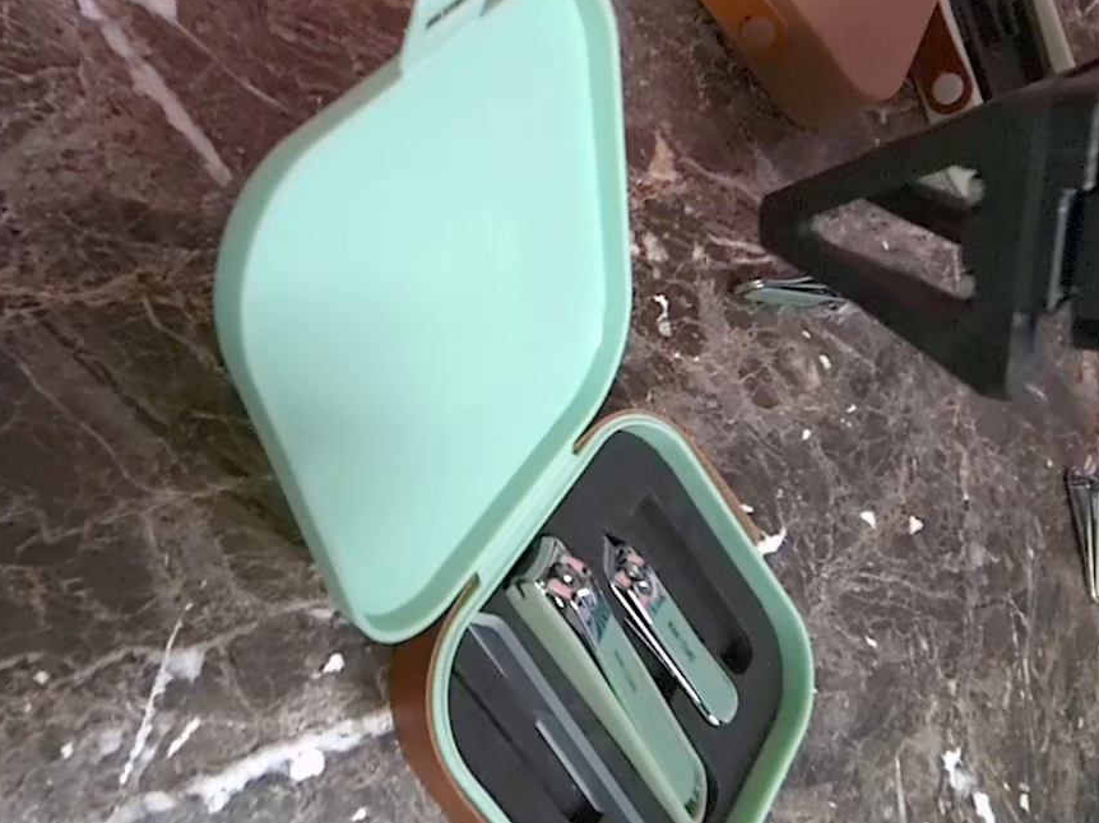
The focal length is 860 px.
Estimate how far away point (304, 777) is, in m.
0.190
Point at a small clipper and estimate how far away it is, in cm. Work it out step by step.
Position in the image: (643, 601)
Opposite edges: (605, 547), (726, 722)
Apparent size = √((726 − 605)² + (722 − 547)²) = 213 px
Actual size ≈ 5.9 cm
Distance = focal length × actual size / apparent size = 860 × 5.9 / 213 = 23.8 cm
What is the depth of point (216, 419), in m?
0.192
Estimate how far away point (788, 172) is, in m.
0.316
